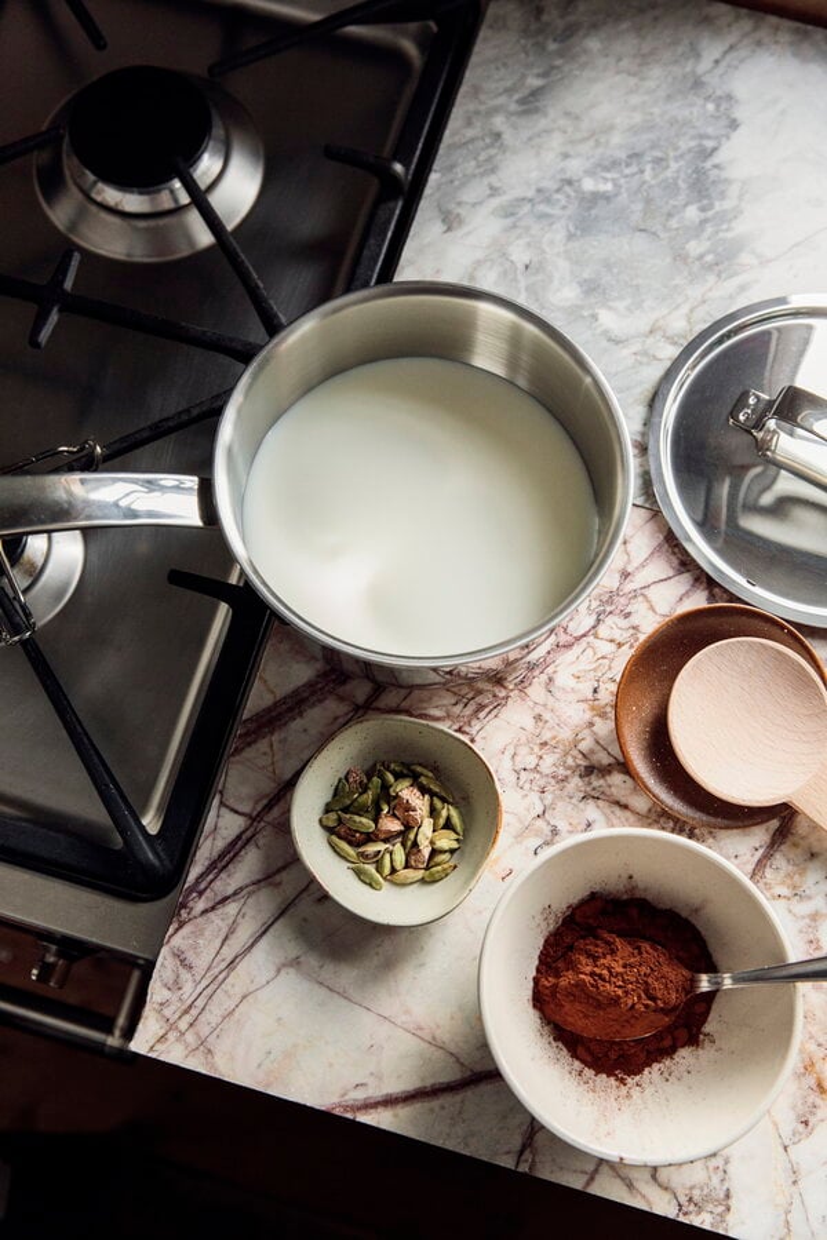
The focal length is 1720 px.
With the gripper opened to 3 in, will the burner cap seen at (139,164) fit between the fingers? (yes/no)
No
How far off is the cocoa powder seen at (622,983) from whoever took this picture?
~29.5 in
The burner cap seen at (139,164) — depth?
~33.0 in
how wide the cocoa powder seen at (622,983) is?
~3.2 in
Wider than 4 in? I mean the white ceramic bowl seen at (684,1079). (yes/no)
Yes
